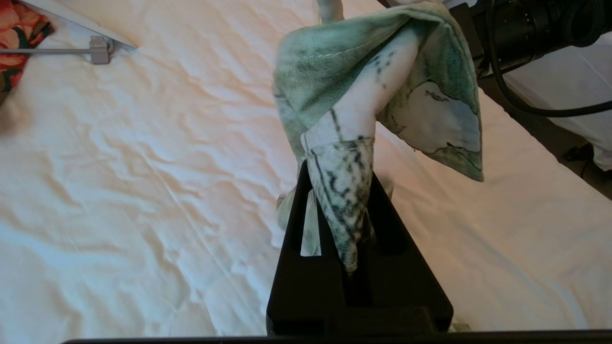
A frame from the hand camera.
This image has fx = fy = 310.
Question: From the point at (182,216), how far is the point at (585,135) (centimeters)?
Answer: 120.4 centimeters.

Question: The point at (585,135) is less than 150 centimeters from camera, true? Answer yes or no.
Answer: Yes.

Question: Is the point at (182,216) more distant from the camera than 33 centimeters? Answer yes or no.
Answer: Yes.

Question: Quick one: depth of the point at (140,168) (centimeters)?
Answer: 46.2 centimeters.

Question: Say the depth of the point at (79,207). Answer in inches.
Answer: 17.2 inches.

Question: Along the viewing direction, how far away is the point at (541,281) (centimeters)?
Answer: 44.2 centimeters.

